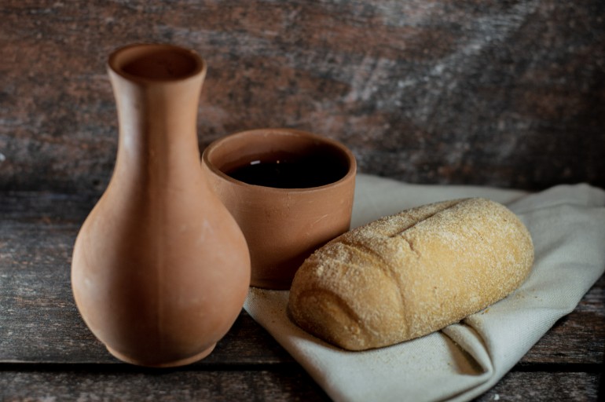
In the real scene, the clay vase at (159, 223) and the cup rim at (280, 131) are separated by 19.3 cm, point to point.
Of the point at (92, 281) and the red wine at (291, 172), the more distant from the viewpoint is the red wine at (291, 172).
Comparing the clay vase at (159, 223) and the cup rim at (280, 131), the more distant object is the cup rim.
